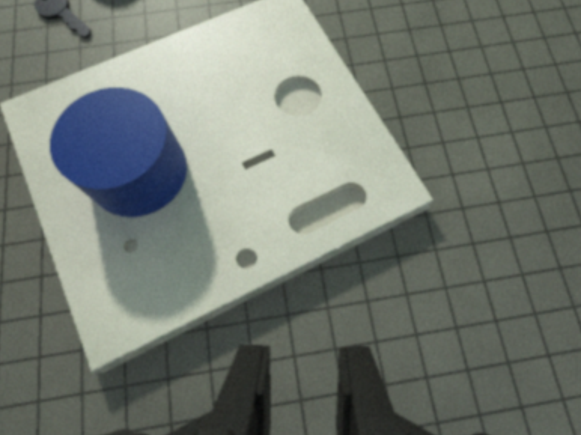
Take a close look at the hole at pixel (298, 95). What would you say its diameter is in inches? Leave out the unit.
1.0
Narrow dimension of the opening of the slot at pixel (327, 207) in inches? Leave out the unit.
0.6
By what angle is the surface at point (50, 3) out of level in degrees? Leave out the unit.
2
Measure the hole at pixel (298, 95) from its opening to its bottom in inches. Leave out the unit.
0.2
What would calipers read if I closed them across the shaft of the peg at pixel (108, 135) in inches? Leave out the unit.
1.9
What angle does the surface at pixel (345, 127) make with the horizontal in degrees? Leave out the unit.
0
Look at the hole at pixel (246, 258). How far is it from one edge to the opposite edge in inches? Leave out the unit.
0.4
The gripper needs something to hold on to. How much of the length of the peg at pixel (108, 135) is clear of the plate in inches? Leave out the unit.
1.3
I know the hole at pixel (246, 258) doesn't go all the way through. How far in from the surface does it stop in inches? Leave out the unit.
0.2
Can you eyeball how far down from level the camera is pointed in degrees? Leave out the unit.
69
